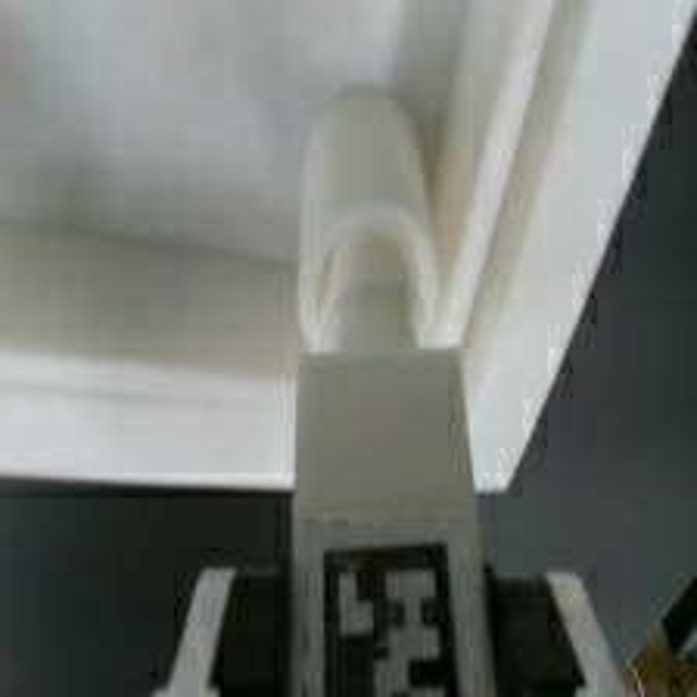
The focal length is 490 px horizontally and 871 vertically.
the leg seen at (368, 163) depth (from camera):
4.2 in.
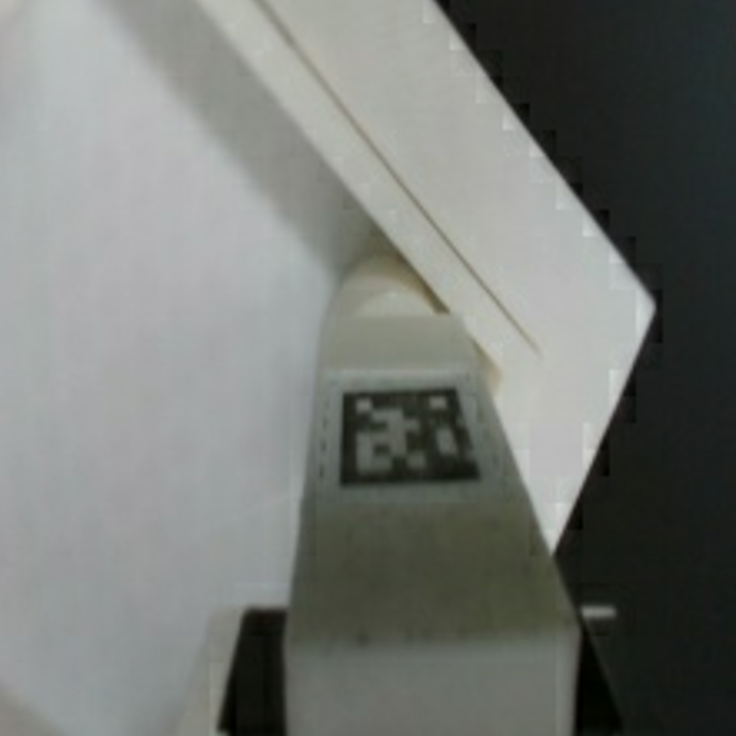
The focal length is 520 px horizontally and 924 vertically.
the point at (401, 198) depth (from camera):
4.5 in.
